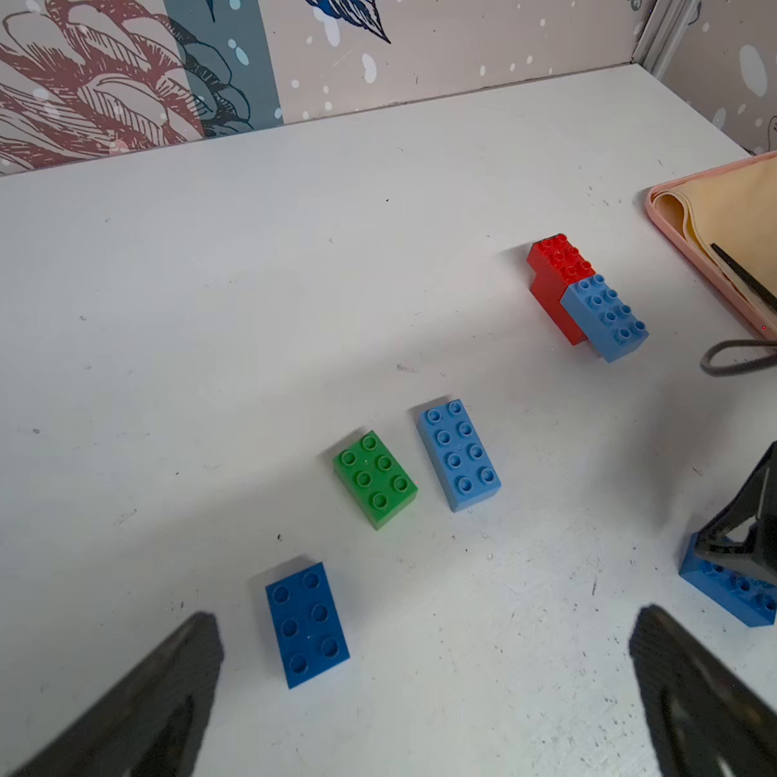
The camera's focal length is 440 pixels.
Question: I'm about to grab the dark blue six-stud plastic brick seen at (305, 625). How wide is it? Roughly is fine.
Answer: 32 millimeters.

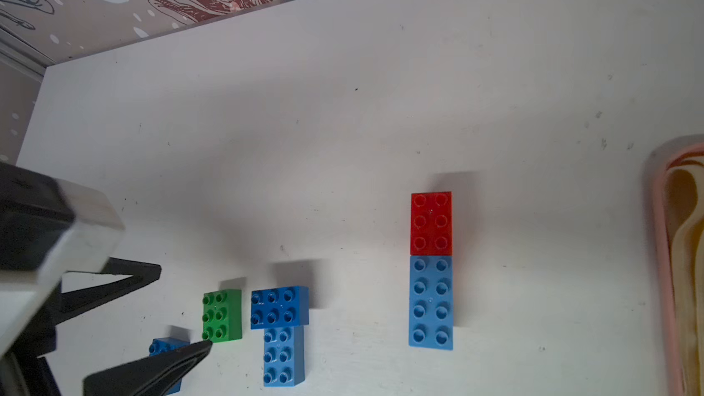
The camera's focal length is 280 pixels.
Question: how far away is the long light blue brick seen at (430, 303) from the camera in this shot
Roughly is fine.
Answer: 208 millimeters.

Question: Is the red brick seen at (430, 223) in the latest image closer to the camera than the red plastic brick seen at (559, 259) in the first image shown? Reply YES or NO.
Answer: YES.

